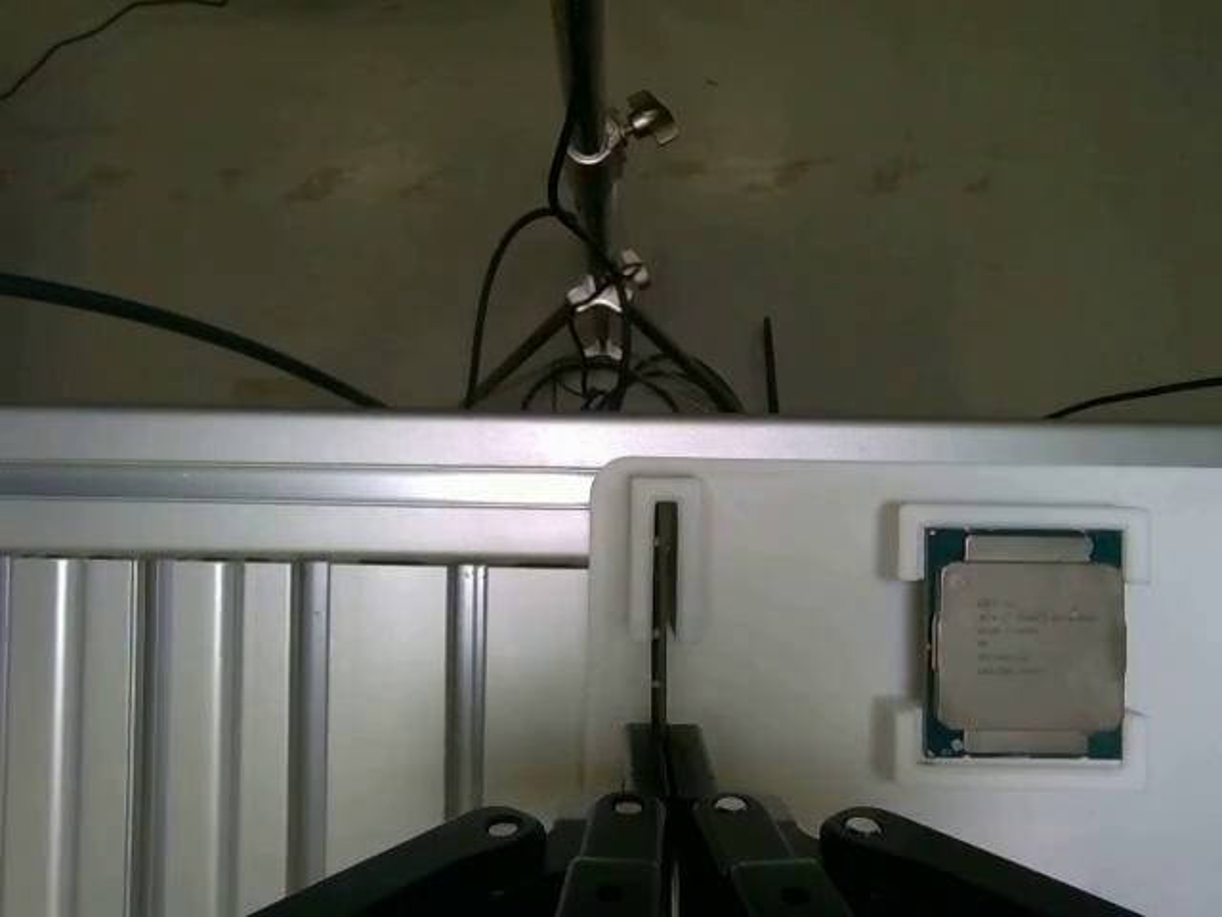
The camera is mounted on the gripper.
How far away does the processor chip sit from the point where this was shot?
Answer: Around 0.167 m
open gripper how much for the processor chip?
Answer: Around 0.043 m
